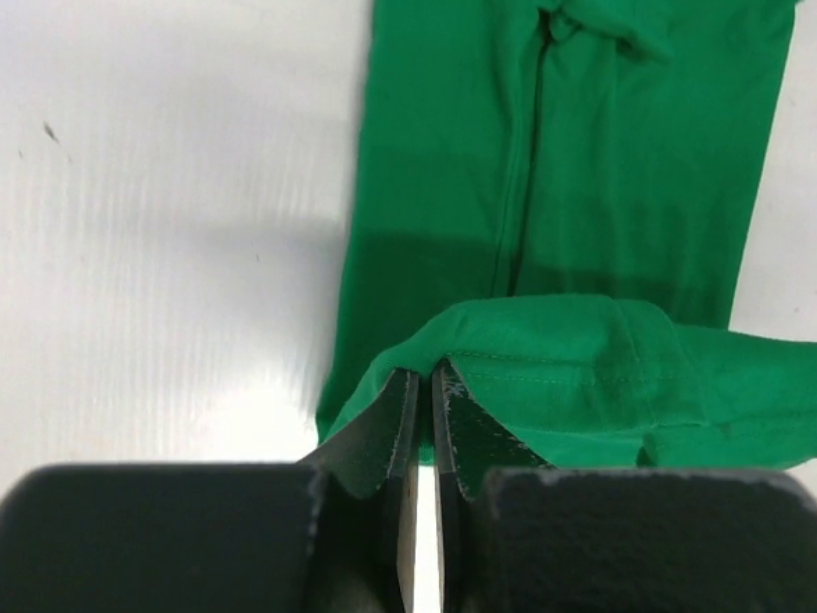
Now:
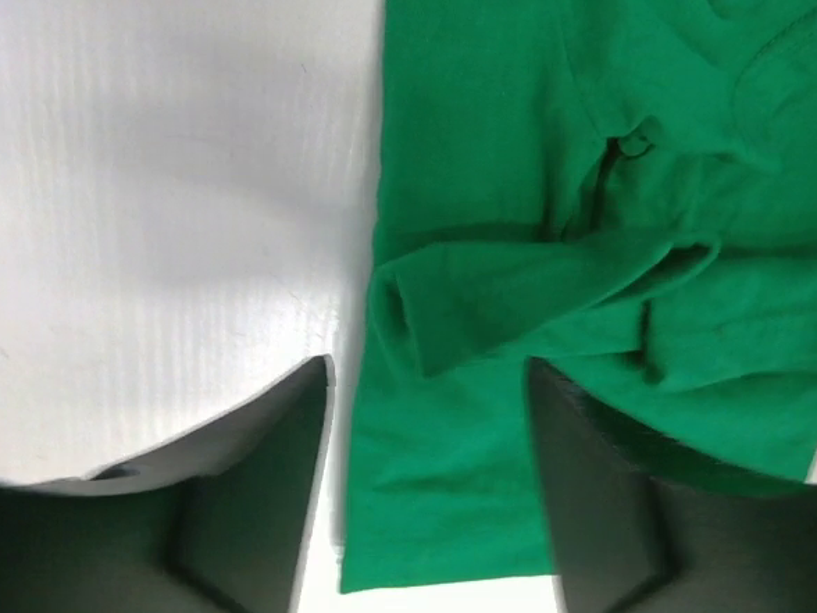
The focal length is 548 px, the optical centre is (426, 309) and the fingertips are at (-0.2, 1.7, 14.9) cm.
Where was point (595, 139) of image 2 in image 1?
[529, 7]
